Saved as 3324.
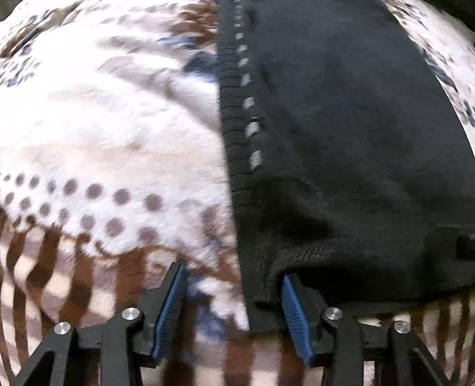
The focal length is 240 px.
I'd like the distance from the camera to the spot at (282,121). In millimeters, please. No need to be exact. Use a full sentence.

The z-distance from the camera to the spot at (282,121) is 166 millimeters.

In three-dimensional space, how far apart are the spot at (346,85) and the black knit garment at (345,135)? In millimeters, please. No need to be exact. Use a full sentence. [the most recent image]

The distance separating the spot at (346,85) and the black knit garment at (345,135) is roughly 57 millimeters.

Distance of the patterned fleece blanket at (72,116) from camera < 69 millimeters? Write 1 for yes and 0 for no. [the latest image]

0

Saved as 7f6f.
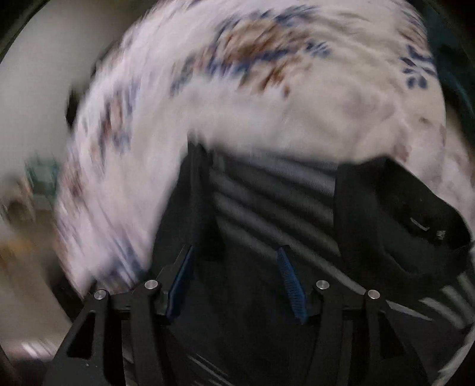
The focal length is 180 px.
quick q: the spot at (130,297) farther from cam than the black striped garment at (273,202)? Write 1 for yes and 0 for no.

0

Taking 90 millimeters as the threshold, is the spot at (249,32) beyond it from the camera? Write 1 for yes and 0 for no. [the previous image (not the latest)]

1

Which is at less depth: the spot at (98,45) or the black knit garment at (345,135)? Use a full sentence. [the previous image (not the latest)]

From the camera's viewpoint, the closer of the spot at (98,45) and the black knit garment at (345,135) is the black knit garment at (345,135).

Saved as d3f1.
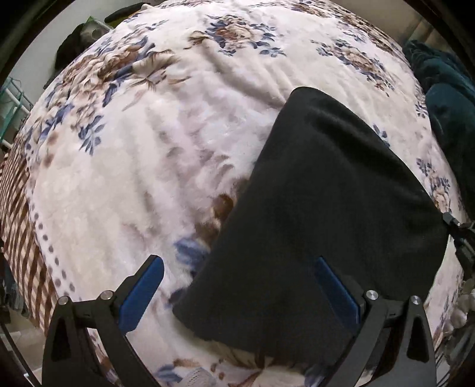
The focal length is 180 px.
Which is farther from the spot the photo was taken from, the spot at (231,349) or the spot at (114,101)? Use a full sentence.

Of the pair the spot at (231,349) and the spot at (114,101), the one farther out is the spot at (114,101).

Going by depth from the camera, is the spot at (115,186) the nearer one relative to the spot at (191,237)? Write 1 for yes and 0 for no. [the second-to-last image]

0

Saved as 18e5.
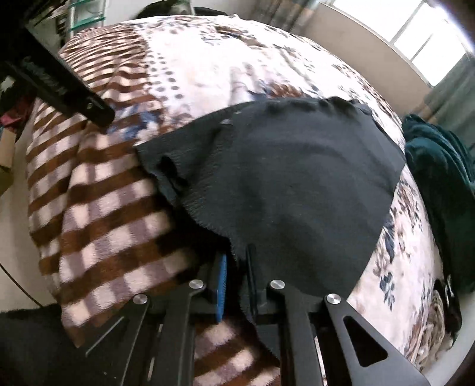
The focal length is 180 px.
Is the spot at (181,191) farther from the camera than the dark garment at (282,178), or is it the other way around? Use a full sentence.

Comparing the spot at (181,191) with the dark garment at (282,178), the object at greater depth is the dark garment at (282,178).

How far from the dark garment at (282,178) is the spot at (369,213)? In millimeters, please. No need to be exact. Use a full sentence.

The direct distance between the spot at (369,213) and the dark garment at (282,178) works out to 151 millimeters.

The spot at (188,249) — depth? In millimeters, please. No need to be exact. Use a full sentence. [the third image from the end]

Looking through the camera, the spot at (188,249) is about 108 millimeters away.

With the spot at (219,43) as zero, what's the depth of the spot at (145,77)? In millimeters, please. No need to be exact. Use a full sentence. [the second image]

From the camera, the spot at (145,77) is more distant than the spot at (219,43) by 73 millimeters.

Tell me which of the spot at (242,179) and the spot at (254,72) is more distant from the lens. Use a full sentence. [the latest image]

Comparing how far the spot at (242,179) and the spot at (254,72) are from the camera, the farther is the spot at (254,72).

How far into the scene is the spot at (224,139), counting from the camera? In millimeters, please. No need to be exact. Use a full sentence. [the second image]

In camera coordinates, the spot at (224,139) has a depth of 192 millimeters.

